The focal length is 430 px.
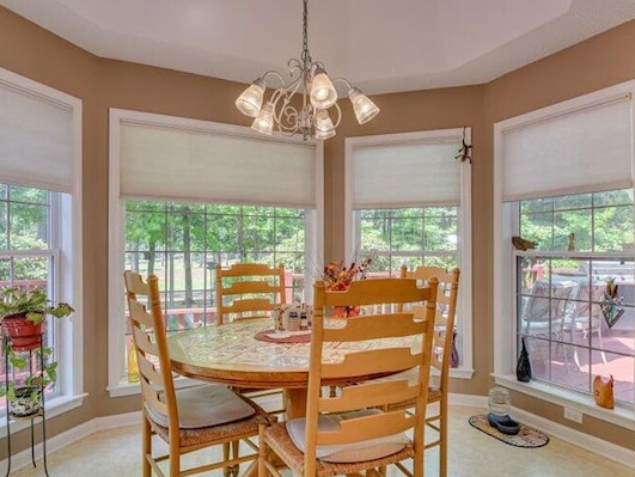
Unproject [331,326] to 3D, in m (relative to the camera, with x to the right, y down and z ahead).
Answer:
(0.08, 0.48, 2.32)

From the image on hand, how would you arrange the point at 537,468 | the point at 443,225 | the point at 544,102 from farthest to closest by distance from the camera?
1. the point at 443,225
2. the point at 544,102
3. the point at 537,468

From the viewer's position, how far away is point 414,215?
11.7 ft

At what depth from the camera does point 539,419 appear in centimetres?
291

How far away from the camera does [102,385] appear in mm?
2945

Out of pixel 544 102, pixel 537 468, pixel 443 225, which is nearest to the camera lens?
pixel 537 468

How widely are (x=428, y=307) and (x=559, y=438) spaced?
1.91 metres

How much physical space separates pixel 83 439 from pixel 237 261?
61.9 inches

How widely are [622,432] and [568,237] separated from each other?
1.21 m

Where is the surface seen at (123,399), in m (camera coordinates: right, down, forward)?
(-1.37, 1.14, 3.01)

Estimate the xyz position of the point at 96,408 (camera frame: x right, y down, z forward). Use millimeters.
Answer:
(-1510, 1160, 2911)

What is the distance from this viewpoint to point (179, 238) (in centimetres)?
325

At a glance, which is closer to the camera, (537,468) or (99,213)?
(537,468)

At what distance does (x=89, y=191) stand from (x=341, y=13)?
2.15 m

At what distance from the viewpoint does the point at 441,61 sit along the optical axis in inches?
121

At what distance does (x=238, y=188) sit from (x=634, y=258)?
2668 mm

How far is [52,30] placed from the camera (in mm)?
2615

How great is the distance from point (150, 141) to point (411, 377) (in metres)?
2.40

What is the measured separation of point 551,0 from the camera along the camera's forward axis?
7.72 feet

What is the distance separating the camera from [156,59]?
2986 mm

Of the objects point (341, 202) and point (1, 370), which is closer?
point (1, 370)

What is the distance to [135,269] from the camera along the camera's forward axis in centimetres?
314
